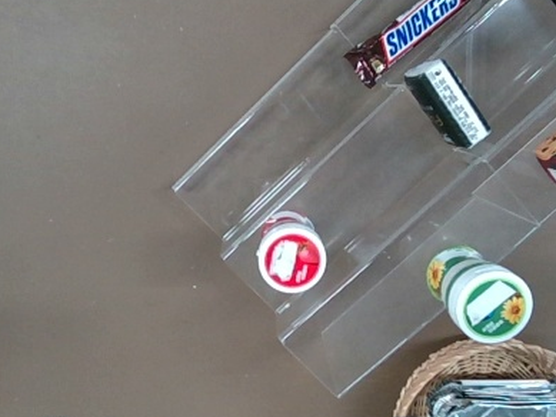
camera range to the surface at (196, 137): 0.59 m.
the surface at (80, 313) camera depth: 0.62 m.
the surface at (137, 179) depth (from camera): 0.60 m.
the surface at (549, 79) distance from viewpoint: 0.57 m.
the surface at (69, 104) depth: 0.58 m.
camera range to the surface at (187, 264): 0.61 m.
